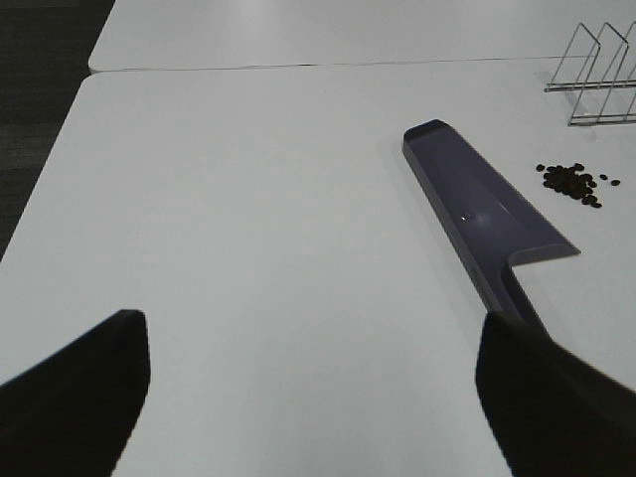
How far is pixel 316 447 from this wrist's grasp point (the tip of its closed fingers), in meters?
0.252

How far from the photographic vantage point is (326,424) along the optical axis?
13.73 inches

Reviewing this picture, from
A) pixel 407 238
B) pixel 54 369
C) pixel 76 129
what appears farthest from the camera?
pixel 76 129

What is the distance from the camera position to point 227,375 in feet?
1.224

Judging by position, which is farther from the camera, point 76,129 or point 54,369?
point 76,129

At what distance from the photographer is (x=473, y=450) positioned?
338mm

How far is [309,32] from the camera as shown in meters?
0.724

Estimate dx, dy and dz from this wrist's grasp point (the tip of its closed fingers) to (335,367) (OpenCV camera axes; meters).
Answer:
(0.015, 0.084, 0.257)

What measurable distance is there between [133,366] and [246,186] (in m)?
0.408

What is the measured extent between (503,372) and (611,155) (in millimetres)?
532

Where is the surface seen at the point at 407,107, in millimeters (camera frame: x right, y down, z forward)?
(113, -134, 603)

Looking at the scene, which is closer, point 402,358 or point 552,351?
point 552,351

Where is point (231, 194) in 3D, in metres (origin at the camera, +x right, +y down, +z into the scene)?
(-0.087, -0.023, 0.502)

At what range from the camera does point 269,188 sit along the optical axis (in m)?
0.508

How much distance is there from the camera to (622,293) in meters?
0.425

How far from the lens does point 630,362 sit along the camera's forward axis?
38.3 centimetres

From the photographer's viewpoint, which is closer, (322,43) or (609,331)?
(609,331)

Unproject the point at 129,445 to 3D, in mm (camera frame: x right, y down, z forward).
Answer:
(-128, 157, 339)

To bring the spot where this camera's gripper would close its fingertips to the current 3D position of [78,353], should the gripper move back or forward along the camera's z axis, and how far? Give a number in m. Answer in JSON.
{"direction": "back", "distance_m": 0.028}

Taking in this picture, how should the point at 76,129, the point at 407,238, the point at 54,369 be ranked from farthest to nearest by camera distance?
the point at 76,129 > the point at 407,238 > the point at 54,369

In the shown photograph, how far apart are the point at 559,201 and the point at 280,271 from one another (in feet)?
0.958

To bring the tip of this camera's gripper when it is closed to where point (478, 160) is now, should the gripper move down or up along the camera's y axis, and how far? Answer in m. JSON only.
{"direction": "up", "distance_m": 0.093}

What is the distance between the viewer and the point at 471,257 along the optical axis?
44.9 centimetres

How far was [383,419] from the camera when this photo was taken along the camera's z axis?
35.2 cm

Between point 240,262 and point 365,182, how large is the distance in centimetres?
16.0

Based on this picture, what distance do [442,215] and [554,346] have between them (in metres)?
0.392

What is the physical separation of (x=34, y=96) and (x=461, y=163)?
1971 millimetres
